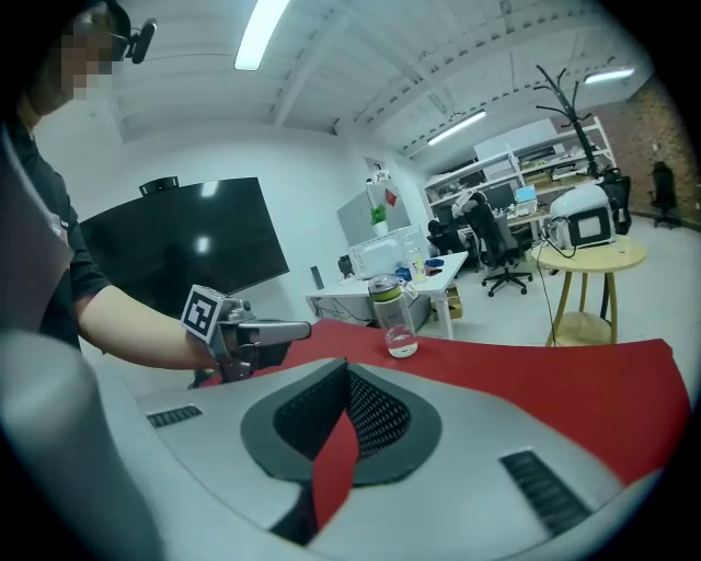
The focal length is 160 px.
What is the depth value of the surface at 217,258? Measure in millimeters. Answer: Roughly 809 mm.
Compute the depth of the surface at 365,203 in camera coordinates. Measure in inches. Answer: Close to 59 in.
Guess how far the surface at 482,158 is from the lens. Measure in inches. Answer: Its depth is about 114 in.
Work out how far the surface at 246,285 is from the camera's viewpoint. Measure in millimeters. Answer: It's roughly 908 mm from the lens.
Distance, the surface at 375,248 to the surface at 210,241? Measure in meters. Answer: 0.98 m
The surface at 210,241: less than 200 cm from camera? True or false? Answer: True
